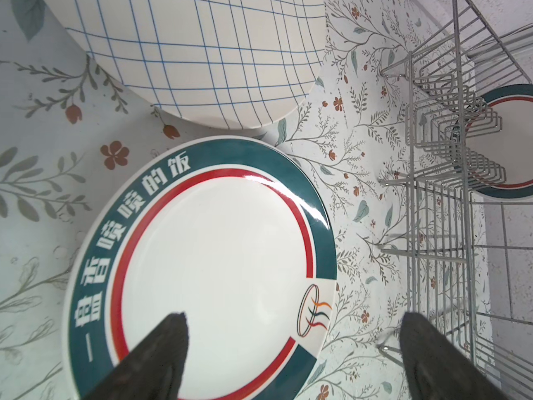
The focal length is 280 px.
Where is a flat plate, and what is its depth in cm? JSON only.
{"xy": [204, 267], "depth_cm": 20.5}
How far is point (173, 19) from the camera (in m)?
0.206
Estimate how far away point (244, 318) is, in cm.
22.0
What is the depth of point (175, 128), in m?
0.206
